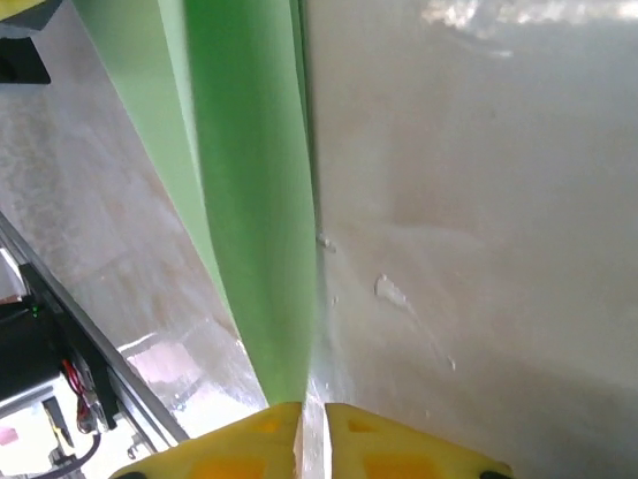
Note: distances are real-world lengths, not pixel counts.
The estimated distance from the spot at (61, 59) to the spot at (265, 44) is 5.0 in.
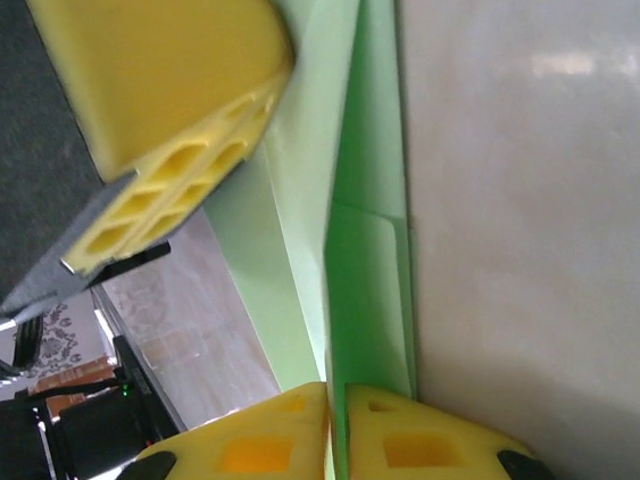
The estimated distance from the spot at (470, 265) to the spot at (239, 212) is 3.0 in.
